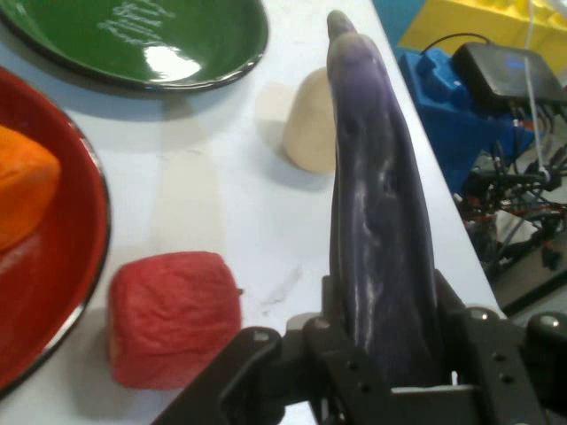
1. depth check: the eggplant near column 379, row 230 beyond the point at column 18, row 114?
No
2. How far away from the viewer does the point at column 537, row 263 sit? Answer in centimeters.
~65.2 centimeters
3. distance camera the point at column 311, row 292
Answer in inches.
~14.4 inches
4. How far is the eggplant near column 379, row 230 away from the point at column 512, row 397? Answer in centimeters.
~7.8 centimeters
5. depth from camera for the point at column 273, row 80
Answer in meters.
~0.480 meters
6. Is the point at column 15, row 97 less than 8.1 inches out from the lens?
No
